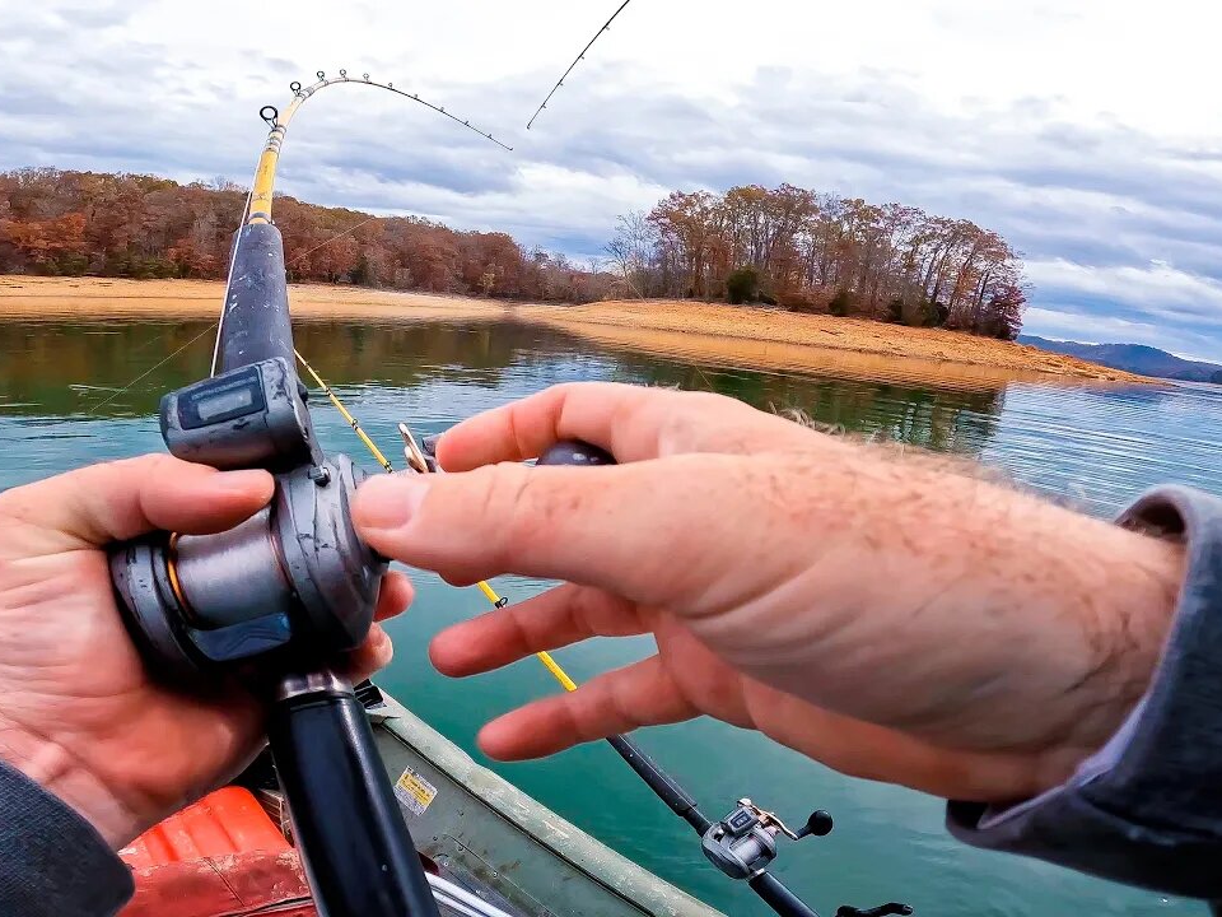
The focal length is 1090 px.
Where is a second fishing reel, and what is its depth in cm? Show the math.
Pixel: (259, 561)
Edges: (242, 671), (267, 361)
Apparent size = √((267 - 242)² + (671 - 361)²) = 311 px
Physical size ≈ 11.1 cm
Depth = focal length · physical size / apparent size = 1090 · 11.1 / 311 = 38.9 cm
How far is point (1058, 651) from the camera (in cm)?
31.2
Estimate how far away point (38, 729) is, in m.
0.418
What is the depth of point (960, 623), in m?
0.318
